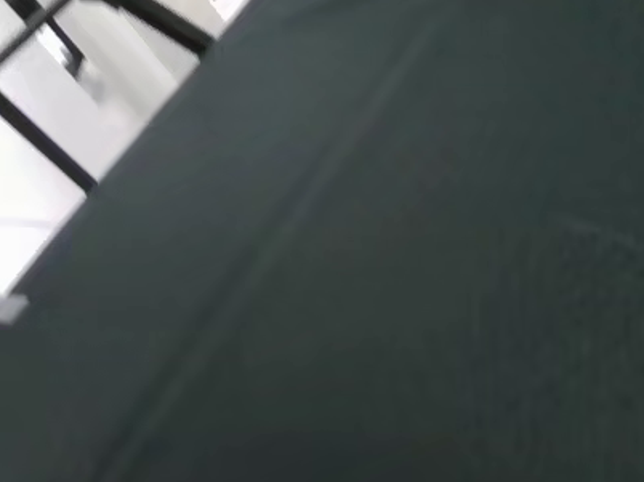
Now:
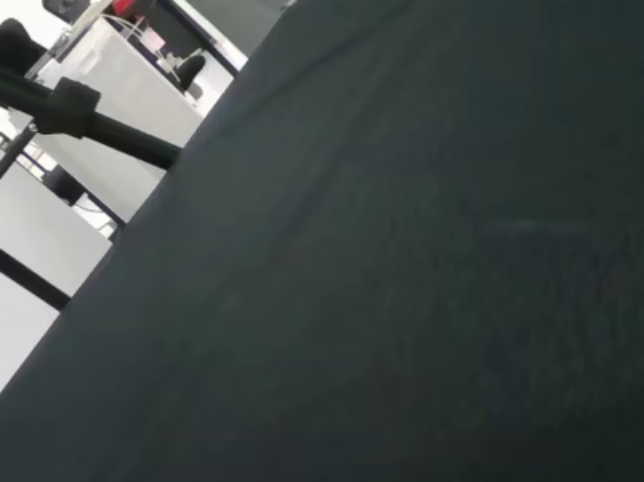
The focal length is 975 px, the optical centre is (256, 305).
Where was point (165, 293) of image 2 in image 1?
[219, 197]
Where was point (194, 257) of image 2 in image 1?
[247, 167]
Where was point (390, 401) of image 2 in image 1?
[460, 354]
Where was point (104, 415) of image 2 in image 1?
[167, 304]
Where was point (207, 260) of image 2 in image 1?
[262, 174]
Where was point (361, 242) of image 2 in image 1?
[427, 201]
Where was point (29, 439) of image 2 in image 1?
[83, 309]
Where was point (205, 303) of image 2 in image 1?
[266, 219]
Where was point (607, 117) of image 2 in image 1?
out of view
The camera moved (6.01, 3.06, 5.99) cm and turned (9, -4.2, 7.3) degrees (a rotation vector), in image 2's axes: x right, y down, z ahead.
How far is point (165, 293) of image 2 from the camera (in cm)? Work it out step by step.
In image 1: (219, 197)
Lens distortion: small
Without the rotation = (219, 197) rotated by (-9, 4.2, -7.3) degrees = (287, 351)
Parallax in x = 287 - 165 = 122 px
Pixels from centre = 287 - 256 = 31 px
Depth = (focal length · move right - pixels from centre · move ahead) / parallax = (975 · 6.01 - 31 · 5.99) / 122 = (5859.75 - 185.69) / 122 = 5674.06 / 122 = 46.5 cm
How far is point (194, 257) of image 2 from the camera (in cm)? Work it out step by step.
In image 1: (247, 167)
Lens distortion: small
Without the rotation = (247, 167) rotated by (-9, 4.2, -7.3) degrees = (311, 318)
Parallax in x = 311 - 194 = 117 px
Pixels from centre = 311 - 256 = 55 px
Depth = (focal length · move right - pixels from centre · move ahead) / parallax = (975 · 6.01 - 55 · 5.99) / 117 = (5859.75 - 329.45) / 117 = 5530.3 / 117 = 47.3 cm
